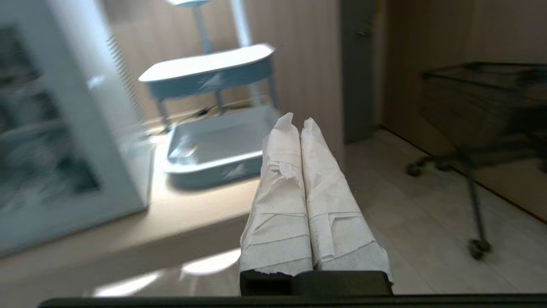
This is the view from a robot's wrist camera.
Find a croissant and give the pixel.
I don't see the croissant anywhere in the frame.
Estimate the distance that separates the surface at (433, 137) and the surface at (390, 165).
15.0 in.
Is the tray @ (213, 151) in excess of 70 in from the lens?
No.
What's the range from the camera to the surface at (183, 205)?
24.7 in.
